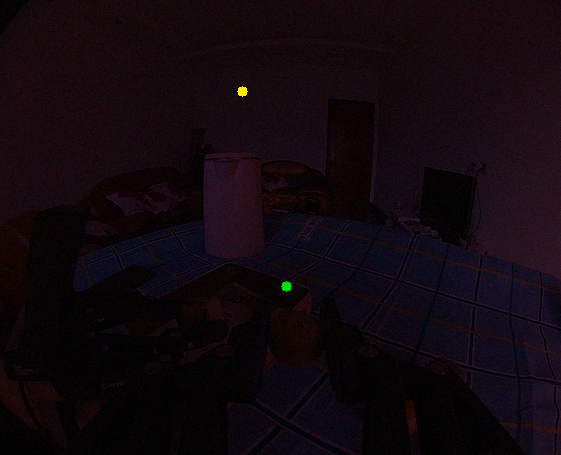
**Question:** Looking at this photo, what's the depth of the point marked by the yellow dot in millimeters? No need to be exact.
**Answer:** ~4011 mm

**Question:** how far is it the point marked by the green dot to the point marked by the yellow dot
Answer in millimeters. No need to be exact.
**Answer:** ~4616 mm

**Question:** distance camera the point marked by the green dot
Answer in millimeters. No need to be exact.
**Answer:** ~319 mm

